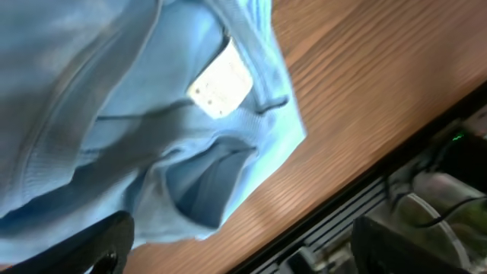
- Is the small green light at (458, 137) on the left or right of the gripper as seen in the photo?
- Right
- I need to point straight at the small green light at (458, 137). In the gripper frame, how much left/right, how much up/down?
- Right 26.0 centimetres and down 5.9 centimetres
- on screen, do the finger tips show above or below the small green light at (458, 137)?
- Below
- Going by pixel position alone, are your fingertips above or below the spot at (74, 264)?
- Above
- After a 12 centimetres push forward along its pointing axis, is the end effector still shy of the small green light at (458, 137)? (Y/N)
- Y
